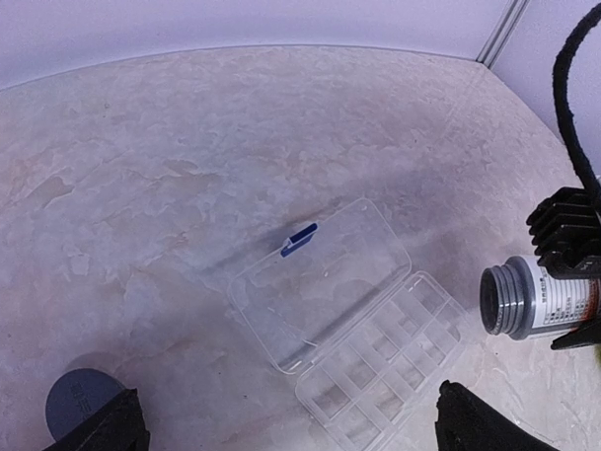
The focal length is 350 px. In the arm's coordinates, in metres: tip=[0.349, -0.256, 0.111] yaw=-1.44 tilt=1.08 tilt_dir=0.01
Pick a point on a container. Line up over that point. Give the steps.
Container: pixel (365, 331)
Going straight down, the gripper lands at: (251, 430)
Offset right in the picture ≈ 0.075 m
Offset up in the picture ≈ 0.066 m
Picture right, in the arm's axes = (cos(yaw), sin(yaw)) = (cos(-1.44), sin(-1.44)) = (0.130, -0.991)
Picture up, in the arm's axes = (-sin(yaw), cos(yaw)) = (0.991, 0.130)
Move = offset right · picture right + offset up · picture up = 0.075 · (0.130, -0.991) + 0.066 · (0.991, 0.130) = (0.075, -0.066) m
Goal = tip + move = (0.349, -0.256) + (0.075, -0.066) = (0.424, -0.322) m
Distance to move = √(0.075² + (-0.066)²) = 0.100 m
Lined up to begin with (within 0.02 m)? 0.100 ≥ 0.02, so no
